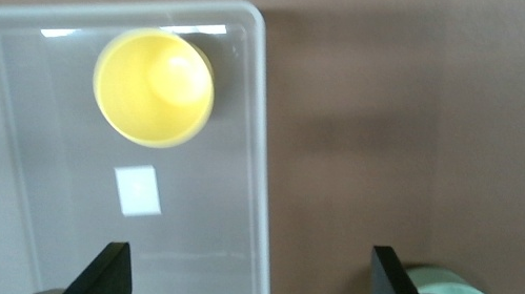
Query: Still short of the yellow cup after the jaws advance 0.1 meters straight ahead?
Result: Yes
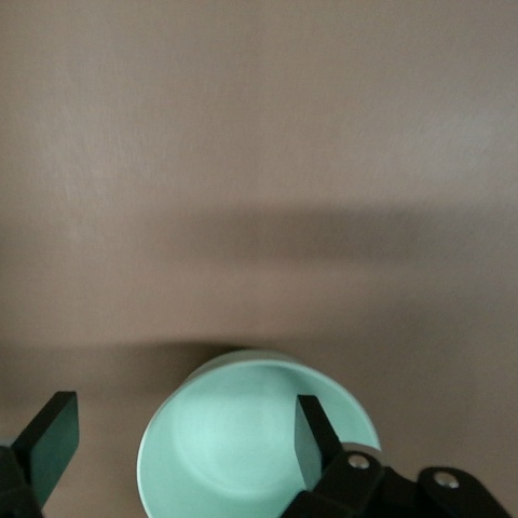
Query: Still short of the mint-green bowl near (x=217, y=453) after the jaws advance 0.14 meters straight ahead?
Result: No
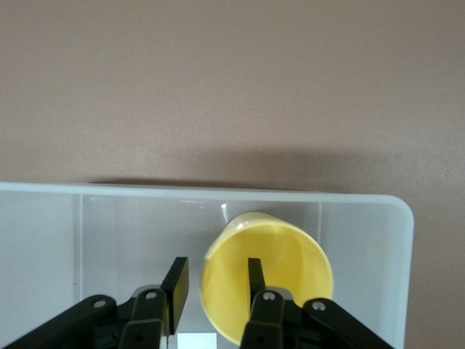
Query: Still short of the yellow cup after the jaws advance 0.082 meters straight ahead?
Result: No
